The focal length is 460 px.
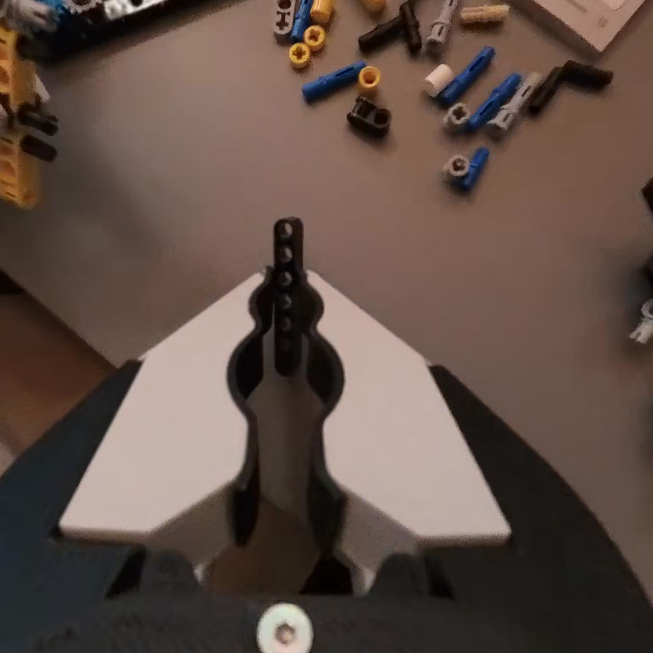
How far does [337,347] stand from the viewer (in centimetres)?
10.0

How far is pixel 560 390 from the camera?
17.3 centimetres

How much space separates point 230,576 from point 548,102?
210mm

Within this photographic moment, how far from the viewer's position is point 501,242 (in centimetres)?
17.2

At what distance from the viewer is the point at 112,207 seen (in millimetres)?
170

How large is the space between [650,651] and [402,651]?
0.029 m

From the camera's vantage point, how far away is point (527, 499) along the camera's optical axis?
7.2 centimetres

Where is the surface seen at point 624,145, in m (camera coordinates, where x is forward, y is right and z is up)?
(0.172, 0.105, 0.065)

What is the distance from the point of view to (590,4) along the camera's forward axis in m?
0.166

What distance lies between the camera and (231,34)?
0.170 metres

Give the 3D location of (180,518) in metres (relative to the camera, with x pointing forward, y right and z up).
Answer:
(0.065, -0.021, -0.027)

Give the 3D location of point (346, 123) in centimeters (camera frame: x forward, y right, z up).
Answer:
(17.1, 0.7, 7.6)

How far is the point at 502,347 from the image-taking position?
6.81 inches

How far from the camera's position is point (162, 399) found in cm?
8.3
